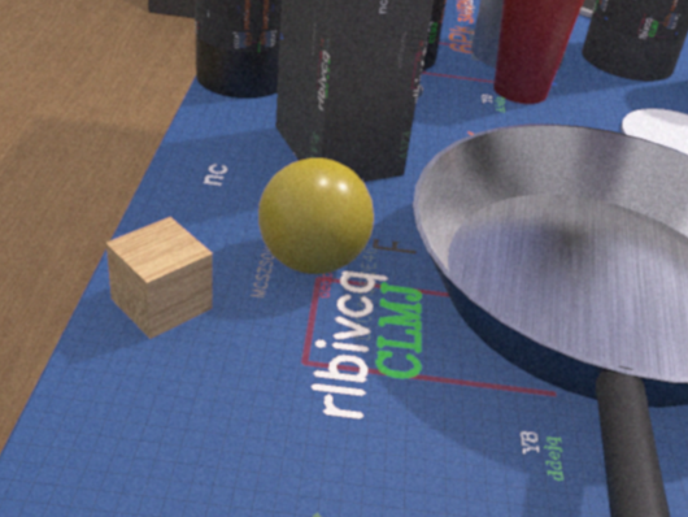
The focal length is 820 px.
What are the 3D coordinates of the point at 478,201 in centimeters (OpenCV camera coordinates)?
(9.0, -3.8, 54.8)

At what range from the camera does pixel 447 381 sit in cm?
43.1

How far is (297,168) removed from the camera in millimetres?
457

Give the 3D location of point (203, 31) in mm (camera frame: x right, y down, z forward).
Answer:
(-107, -173, 623)

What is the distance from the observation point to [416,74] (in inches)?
20.79

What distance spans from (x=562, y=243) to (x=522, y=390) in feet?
0.439

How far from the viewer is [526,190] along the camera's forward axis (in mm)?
567

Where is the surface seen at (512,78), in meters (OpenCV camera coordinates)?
(0.139, -0.149, 0.673)

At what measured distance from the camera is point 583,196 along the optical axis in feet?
1.880

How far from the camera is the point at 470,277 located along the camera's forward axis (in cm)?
49.2

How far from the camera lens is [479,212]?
54.6 cm

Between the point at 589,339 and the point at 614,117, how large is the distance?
290mm

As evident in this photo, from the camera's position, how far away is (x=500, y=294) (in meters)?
0.483

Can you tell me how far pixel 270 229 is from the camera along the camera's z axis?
1.490ft

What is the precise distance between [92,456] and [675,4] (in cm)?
59.9
